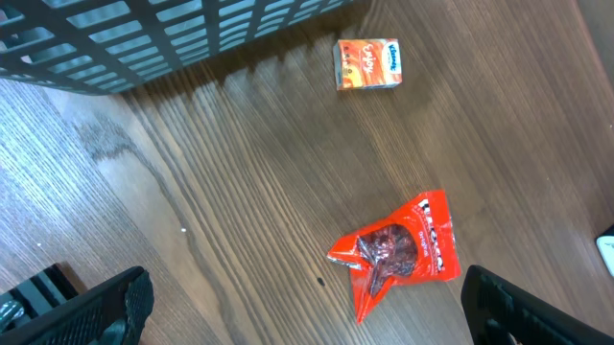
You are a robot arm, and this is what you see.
Would the gripper still be short of the bag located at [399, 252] after advancing 11 cm in the direction it points? (Y/N)
=> Y
What is the separation between the fingertips and the small orange box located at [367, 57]?
=> ~30.6 cm
The bag: left or right of the hand?
=> right
